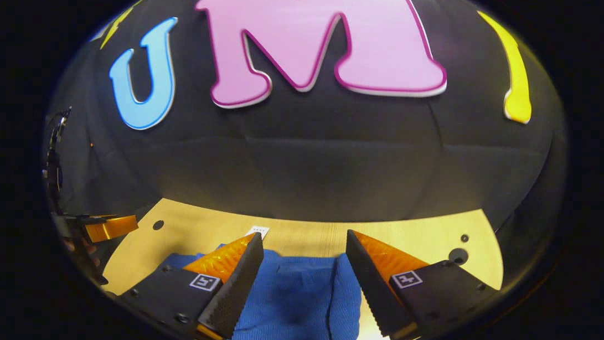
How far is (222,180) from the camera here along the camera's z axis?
0.387 metres

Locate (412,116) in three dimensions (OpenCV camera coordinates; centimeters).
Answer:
(15.5, -8.4, 20.2)

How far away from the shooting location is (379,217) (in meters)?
0.371

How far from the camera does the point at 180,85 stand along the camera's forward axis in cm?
23.6

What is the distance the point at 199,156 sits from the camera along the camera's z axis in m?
0.351

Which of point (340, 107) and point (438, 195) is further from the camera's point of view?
point (438, 195)

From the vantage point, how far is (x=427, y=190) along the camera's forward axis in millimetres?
287

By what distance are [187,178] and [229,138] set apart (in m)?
0.244

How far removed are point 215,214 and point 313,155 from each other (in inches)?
15.42

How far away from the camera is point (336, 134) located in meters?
0.252

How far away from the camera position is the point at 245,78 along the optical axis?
21.7 cm

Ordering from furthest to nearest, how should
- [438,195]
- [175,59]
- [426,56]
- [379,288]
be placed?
[438,195], [175,59], [426,56], [379,288]

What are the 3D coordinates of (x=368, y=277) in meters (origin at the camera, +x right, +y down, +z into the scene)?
(0.042, 0.077, 0.087)

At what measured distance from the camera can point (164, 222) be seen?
1.494 ft

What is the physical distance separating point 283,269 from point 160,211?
57.2 centimetres

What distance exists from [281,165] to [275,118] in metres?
0.102

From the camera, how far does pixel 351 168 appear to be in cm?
28.9

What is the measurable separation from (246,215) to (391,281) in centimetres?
46.0

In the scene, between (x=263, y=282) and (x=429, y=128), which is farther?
(x=263, y=282)

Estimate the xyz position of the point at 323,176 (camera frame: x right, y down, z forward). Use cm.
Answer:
(3.8, 1.4, 31.5)

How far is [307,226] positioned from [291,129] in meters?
0.266

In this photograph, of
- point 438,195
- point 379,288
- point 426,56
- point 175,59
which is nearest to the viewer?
point 379,288

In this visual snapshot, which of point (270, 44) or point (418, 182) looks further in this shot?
point (418, 182)
